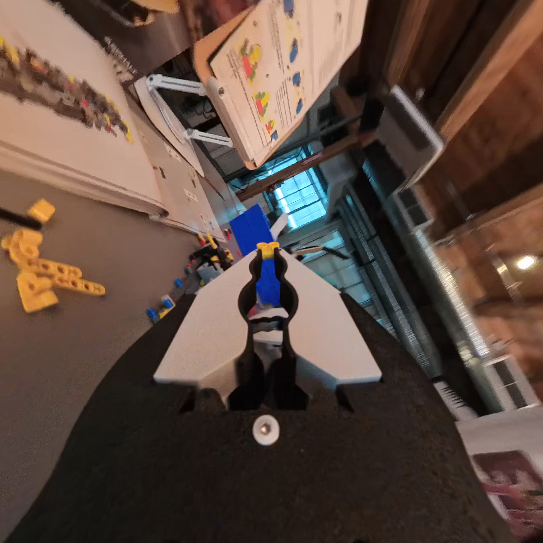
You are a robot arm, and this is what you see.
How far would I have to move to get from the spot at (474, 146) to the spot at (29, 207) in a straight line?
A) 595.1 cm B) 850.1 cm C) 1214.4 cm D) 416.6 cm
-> D)
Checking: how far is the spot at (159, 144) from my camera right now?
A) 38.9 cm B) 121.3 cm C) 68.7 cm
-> A)
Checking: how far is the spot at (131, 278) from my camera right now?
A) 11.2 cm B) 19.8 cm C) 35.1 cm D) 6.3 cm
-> B)
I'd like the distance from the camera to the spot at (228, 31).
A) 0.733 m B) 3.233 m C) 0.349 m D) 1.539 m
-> C)
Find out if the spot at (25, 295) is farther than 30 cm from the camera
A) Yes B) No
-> B)
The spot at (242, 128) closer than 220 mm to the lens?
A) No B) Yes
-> A)
